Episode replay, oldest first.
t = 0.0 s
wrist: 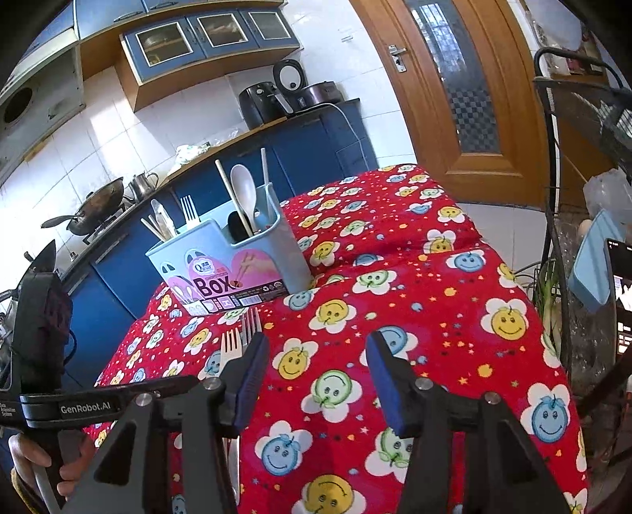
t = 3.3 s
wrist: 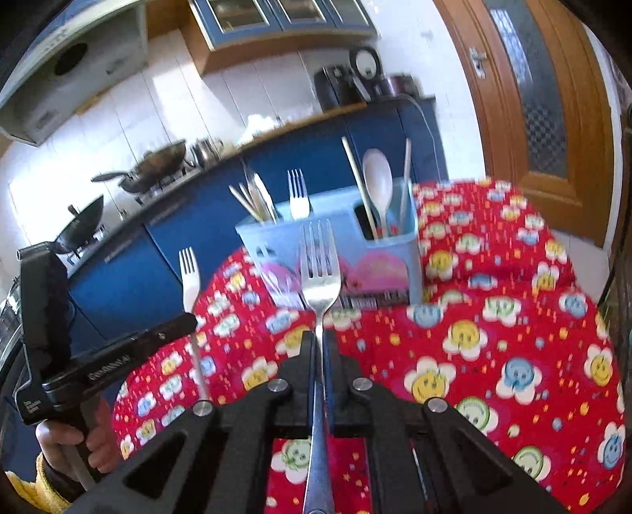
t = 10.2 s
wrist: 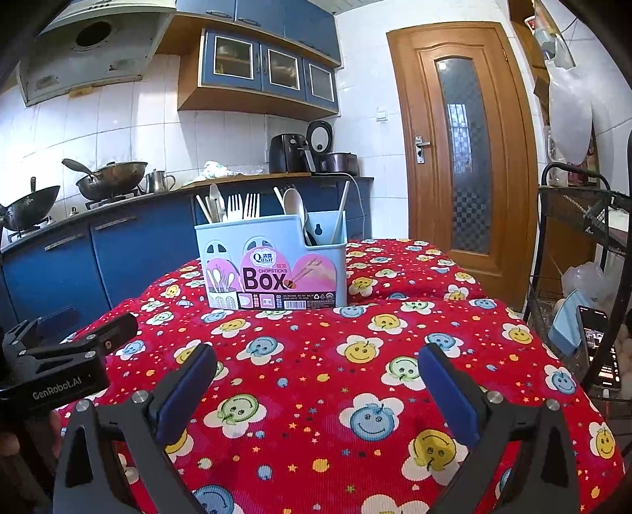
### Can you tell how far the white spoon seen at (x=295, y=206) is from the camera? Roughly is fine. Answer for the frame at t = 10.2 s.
About 31 cm from the camera.

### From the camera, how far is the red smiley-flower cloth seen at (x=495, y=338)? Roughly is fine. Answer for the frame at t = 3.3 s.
Maybe 15 cm.

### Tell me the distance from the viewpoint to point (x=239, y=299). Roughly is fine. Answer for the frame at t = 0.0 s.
Looks like 27 cm.

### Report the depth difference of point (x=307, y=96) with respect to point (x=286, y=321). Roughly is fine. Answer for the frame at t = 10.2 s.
About 111 cm further away.

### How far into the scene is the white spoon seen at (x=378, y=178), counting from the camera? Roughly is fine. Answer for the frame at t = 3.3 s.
That's 23 cm.

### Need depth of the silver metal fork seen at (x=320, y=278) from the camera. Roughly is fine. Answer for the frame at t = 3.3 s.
Roughly 14 cm from the viewpoint.

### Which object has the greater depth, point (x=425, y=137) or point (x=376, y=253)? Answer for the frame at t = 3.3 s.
Point (x=425, y=137).

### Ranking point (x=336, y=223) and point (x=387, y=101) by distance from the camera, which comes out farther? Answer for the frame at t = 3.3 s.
It's point (x=387, y=101).

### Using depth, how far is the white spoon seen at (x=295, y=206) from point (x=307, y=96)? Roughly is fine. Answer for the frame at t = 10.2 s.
roughly 144 cm

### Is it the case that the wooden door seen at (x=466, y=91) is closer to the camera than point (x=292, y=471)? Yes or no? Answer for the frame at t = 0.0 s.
no

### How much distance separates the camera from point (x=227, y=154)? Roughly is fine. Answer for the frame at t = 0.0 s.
About 84 cm from the camera.

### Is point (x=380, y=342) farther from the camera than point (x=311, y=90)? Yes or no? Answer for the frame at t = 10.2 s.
no

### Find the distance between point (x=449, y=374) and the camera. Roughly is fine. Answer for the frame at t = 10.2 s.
The depth is 7 cm.

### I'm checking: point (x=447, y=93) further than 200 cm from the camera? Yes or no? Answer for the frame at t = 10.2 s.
no

